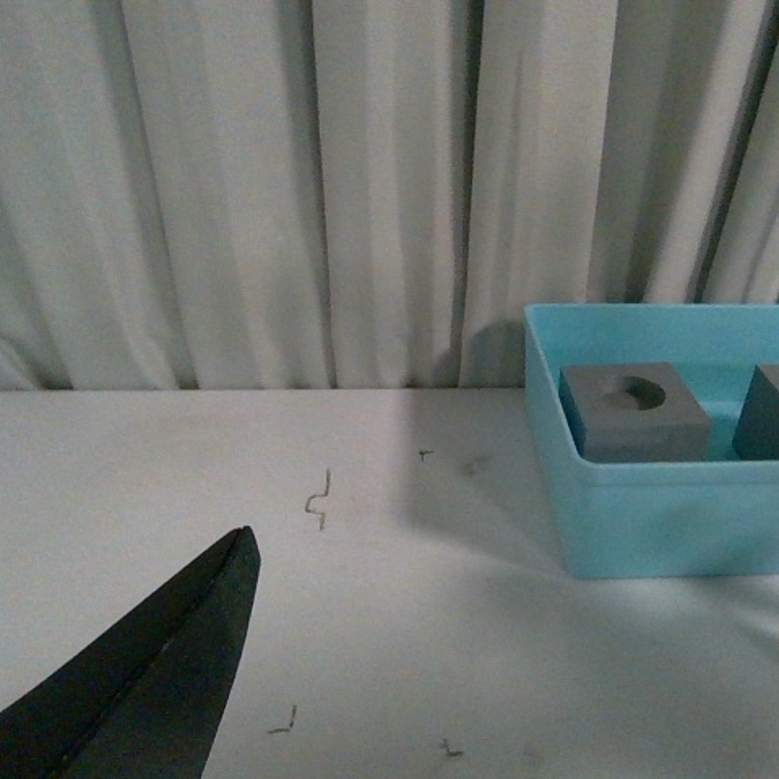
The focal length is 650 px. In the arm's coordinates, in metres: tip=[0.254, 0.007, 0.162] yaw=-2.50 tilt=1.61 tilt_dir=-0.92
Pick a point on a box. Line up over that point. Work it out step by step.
Box: at (711, 510)
Where the gripper would land: below the picture
Error right in the picture ≈ 0.160 m
Error up in the picture ≈ 0.243 m
Picture right, in the arm's axes = (cos(yaw), sin(yaw)) = (cos(-2.50), sin(-2.50)) = (-0.801, -0.598)
Picture up, in the arm's axes = (-sin(yaw), cos(yaw)) = (0.598, -0.801)
Move = error right × picture right + error up × picture up = 0.160 × (-0.801, -0.598) + 0.243 × (0.598, -0.801) = (0.017, -0.290) m
New position = tip + move = (0.254, 0.007) + (0.017, -0.290) = (0.271, -0.283) m
Distance to move = √(0.017² + (-0.290)²) = 0.290 m
Lined up before moving (within 0.02 m)? 0.290 ≥ 0.02, so no
